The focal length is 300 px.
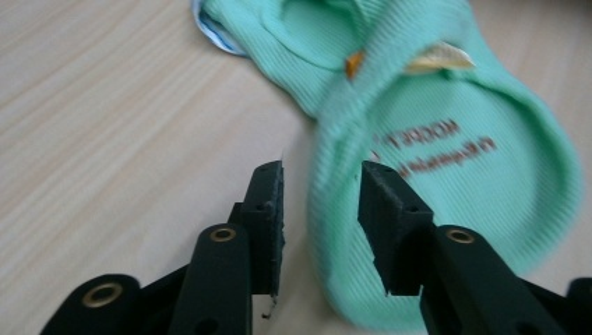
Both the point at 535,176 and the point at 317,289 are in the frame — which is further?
the point at 535,176

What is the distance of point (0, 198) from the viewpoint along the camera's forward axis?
142 mm

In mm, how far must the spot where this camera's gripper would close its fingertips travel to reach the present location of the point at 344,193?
22

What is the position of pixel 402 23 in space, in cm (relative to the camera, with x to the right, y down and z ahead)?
(5.0, -6.8, 14.1)

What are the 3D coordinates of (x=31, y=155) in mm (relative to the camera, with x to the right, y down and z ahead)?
(-134, -6, 152)

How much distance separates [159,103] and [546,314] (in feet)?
0.582

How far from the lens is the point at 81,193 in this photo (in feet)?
0.476

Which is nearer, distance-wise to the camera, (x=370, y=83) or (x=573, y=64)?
(x=370, y=83)

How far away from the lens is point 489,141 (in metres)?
0.164

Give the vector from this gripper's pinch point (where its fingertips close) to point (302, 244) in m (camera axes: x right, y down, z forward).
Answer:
(-0.007, 0.027, 0.020)

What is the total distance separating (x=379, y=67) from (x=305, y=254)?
91 mm

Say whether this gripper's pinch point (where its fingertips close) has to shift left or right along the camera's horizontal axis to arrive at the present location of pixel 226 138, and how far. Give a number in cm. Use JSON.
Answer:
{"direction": "left", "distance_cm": 4.6}

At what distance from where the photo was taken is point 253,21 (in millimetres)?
185

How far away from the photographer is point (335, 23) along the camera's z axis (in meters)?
0.188

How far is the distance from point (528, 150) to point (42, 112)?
265 millimetres

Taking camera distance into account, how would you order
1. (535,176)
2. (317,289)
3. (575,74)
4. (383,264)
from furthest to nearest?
(575,74) → (535,176) → (317,289) → (383,264)

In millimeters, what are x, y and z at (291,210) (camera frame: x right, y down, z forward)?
(-2, 20, 147)

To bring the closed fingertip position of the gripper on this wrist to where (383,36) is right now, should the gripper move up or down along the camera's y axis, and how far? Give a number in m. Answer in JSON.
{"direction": "up", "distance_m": 0.071}

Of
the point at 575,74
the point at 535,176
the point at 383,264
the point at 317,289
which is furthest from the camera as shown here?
the point at 575,74

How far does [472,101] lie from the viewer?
17.1 cm

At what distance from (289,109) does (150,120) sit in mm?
76

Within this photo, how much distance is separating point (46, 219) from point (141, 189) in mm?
43

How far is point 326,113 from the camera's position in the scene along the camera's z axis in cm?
14.8

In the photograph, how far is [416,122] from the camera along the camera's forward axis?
0.166 metres

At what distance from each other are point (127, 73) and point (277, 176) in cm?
13.7

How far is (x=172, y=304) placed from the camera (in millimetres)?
64
